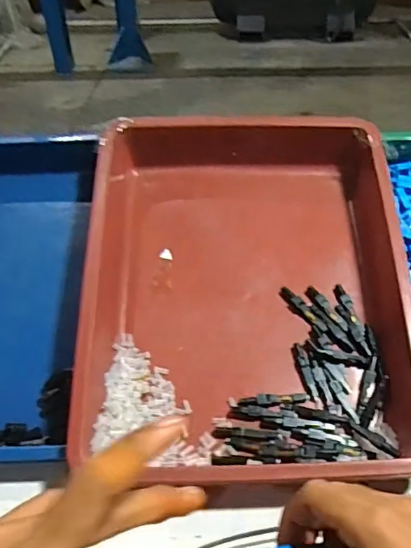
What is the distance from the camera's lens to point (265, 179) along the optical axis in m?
0.572

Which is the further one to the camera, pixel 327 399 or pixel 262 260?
pixel 262 260

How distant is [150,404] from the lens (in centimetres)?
43.9

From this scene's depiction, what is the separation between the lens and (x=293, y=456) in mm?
407

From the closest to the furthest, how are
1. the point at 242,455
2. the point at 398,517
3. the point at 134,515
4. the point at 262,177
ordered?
the point at 134,515 → the point at 398,517 → the point at 242,455 → the point at 262,177

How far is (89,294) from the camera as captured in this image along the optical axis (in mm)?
446

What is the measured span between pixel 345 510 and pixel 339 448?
0.487 feet

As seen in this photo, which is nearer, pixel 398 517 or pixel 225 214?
pixel 398 517

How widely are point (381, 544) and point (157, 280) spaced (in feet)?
1.043

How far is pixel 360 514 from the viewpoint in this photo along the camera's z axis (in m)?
0.262

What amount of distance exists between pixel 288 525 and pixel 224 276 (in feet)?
0.834

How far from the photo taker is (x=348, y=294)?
0.492m

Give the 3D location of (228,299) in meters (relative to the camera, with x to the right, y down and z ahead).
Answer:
(0.021, 0.024, 0.497)

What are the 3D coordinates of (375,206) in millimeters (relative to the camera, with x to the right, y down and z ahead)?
(159, -62, 512)

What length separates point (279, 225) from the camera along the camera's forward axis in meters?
0.539

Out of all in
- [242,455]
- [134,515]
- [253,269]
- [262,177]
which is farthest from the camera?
[262,177]

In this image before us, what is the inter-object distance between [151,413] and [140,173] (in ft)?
0.841

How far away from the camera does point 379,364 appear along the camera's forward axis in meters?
0.448

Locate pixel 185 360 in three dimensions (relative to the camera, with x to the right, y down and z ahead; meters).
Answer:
(-0.017, 0.074, 0.469)

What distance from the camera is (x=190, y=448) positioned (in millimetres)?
423

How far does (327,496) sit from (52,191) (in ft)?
1.364

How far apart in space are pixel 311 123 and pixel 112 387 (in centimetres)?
33.0

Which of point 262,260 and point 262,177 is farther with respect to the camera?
point 262,177
